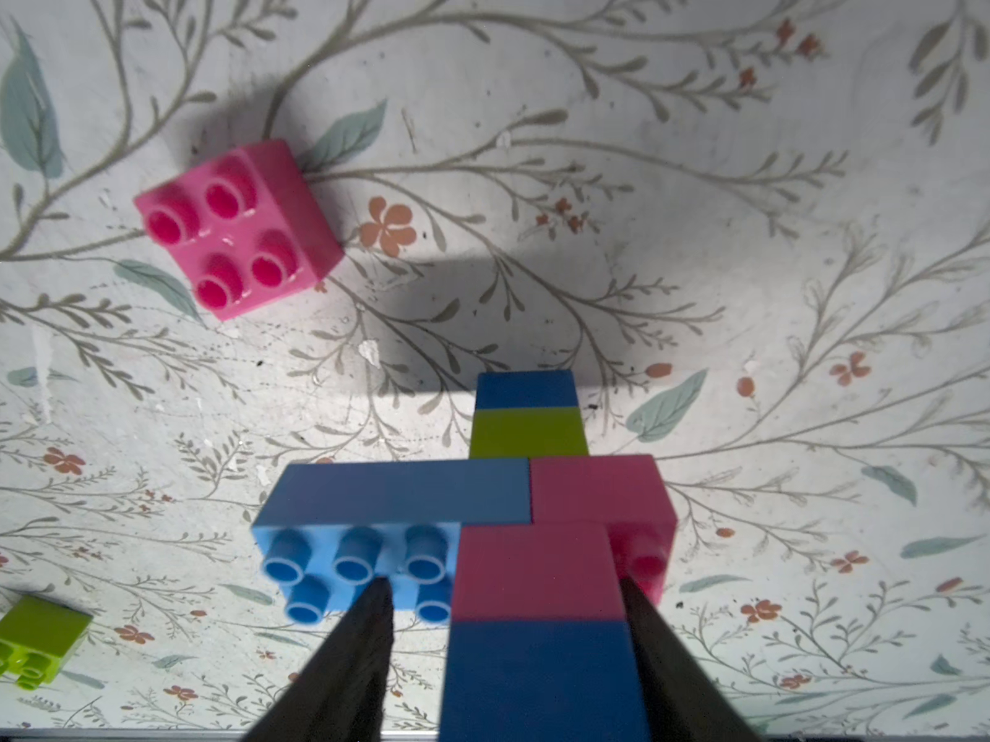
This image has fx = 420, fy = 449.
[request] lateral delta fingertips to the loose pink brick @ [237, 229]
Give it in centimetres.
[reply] Left: 6.5 centimetres.
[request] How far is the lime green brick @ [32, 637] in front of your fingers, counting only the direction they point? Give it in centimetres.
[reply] 5.9 centimetres.
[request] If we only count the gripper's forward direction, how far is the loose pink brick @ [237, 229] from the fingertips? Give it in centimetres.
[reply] 3.9 centimetres.
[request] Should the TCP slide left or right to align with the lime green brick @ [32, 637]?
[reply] Left.
